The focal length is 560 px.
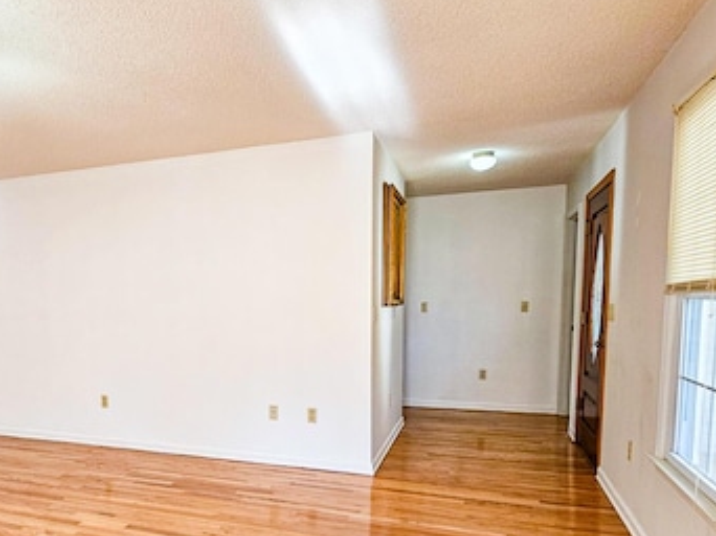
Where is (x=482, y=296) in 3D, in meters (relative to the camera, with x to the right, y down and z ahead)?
(1.27, 0.36, 6.39)

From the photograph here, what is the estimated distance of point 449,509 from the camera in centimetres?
323

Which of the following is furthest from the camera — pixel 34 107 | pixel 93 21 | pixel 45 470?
pixel 45 470

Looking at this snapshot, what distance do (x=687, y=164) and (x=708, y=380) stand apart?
0.89 metres

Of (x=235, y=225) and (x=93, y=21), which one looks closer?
(x=93, y=21)

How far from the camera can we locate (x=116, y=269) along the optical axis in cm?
436

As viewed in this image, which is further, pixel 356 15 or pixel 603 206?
pixel 603 206

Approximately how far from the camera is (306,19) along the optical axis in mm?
2355

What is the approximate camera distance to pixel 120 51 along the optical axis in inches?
96.7

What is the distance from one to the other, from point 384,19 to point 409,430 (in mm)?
3748

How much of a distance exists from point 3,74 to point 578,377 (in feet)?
15.7

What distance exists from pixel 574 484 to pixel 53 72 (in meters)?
3.93

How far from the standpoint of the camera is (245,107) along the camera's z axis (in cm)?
328

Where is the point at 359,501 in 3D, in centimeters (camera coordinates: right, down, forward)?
(0, 144, 330)

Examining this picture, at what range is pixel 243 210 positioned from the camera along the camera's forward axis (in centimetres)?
415

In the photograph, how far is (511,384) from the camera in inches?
247

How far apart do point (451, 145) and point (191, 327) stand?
2.36 meters

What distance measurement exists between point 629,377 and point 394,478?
1.52 m

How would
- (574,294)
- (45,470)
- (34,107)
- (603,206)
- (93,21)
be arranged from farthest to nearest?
(574,294), (603,206), (45,470), (34,107), (93,21)

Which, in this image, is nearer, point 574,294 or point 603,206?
point 603,206

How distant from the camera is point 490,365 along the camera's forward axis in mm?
6314

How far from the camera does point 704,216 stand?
96.5 inches

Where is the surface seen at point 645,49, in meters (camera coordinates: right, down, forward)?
(1.22, -0.93, 2.94)
